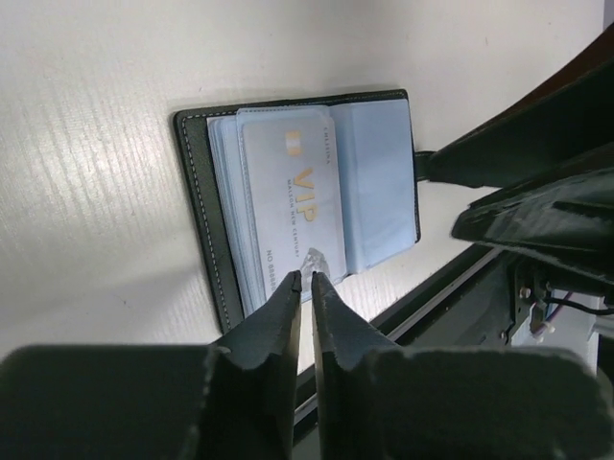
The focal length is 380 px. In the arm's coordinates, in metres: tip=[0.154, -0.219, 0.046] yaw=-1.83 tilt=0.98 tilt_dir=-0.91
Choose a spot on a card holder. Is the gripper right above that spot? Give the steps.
Card holder: pixel (190, 124)
Going straight down, the gripper lands at: (259, 265)
Gap right in the picture ~ -0.029 m
Gap up in the picture ~ 0.061 m
Picture right, in the arm's axes = (cos(yaw), sin(yaw)) = (cos(-1.83), sin(-1.83)) = (-0.256, -0.967)
Picture up, in the arm's axes = (-sin(yaw), cos(yaw)) = (0.967, -0.256)
Move = gap right * picture right + gap up * picture up = -0.029 * (-0.256, -0.967) + 0.061 * (0.967, -0.256) = (0.066, 0.012) m
Goal = tip + move = (0.154, -0.219) + (0.066, 0.012) = (0.220, -0.207) m
Distance to move = sqrt(0.066**2 + 0.012**2) = 0.067 m
Lined up (within 0.02 m)? 0.067 >= 0.02, so no
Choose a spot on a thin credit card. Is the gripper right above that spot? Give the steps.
Thin credit card: pixel (291, 152)
Going straight down, the gripper lands at: (259, 265)
Gap right in the picture ~ 0.018 m
Gap up in the picture ~ 0.051 m
Picture right, in the arm's axes = (cos(yaw), sin(yaw)) = (cos(-1.83), sin(-1.83)) = (-0.256, -0.967)
Picture up, in the arm's axes = (-sin(yaw), cos(yaw)) = (0.967, -0.256)
Move = gap right * picture right + gap up * picture up = 0.018 * (-0.256, -0.967) + 0.051 * (0.967, -0.256) = (0.045, -0.030) m
Goal = tip + move = (0.154, -0.219) + (0.045, -0.030) = (0.199, -0.249) m
Distance to move = sqrt(0.045**2 + (-0.030)**2) = 0.054 m
Lined up (within 0.02 m)? 0.054 >= 0.02, so no
